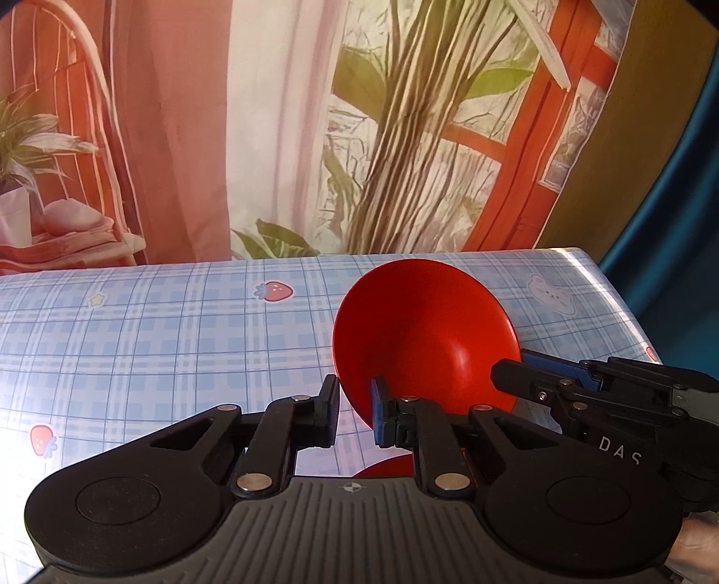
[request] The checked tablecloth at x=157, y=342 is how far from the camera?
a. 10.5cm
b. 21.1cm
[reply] b
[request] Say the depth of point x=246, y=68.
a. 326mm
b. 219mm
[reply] b
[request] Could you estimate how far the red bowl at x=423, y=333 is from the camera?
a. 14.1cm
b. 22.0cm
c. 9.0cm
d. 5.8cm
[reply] b
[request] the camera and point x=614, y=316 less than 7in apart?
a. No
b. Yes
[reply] a
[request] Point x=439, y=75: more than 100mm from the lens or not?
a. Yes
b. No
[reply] a
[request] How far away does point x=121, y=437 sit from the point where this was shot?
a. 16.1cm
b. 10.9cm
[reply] a
